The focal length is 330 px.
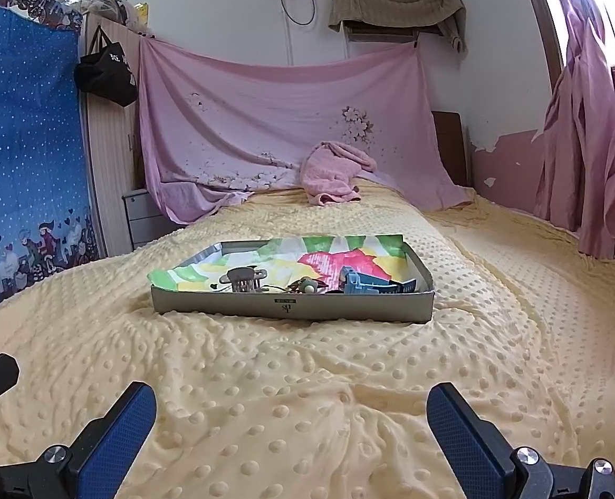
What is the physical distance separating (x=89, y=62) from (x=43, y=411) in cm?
150.9

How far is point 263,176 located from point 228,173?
0.17 m

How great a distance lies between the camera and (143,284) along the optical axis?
1.577 feet

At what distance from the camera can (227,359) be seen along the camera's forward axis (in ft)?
0.89

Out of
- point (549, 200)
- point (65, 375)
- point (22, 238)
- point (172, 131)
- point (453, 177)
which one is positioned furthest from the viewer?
point (453, 177)

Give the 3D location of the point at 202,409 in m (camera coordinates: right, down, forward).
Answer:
(-0.077, 0.116, 0.207)

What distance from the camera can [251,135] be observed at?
5.502ft

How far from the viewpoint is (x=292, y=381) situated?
0.24 metres

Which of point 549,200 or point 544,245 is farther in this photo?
point 549,200

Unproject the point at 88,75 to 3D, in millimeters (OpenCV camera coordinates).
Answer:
(-930, -815, 1039)

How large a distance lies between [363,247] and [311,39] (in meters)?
1.73

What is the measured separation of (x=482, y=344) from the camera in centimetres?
26.3

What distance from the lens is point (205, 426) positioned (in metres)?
0.19

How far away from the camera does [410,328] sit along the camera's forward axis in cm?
31.9

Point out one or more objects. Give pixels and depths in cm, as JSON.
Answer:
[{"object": "shallow grey tray", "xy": [291, 306], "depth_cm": 34.7}, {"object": "dotted yellow blanket", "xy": [286, 464], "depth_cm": 15.6}]

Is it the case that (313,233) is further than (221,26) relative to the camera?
No

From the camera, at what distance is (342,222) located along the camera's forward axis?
92.5 centimetres

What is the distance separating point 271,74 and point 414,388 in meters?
1.92
